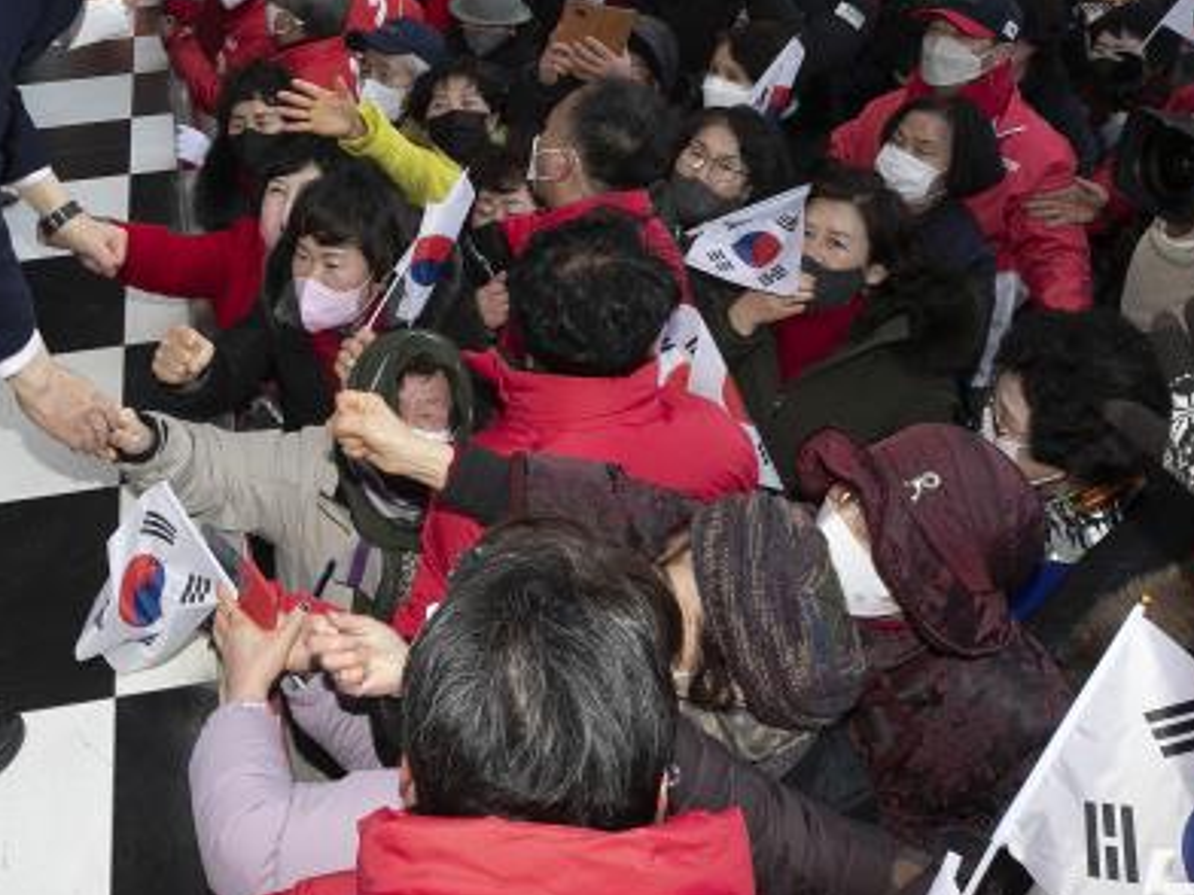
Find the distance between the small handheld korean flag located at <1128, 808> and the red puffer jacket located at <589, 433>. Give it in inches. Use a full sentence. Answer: distance from the small handheld korean flag located at <1128, 808> to the red puffer jacket located at <589, 433> is roughly 26.5in
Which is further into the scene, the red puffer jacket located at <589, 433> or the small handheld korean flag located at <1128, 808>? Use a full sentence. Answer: Between the red puffer jacket located at <589, 433> and the small handheld korean flag located at <1128, 808>, the greater distance from the camera belongs to the red puffer jacket.
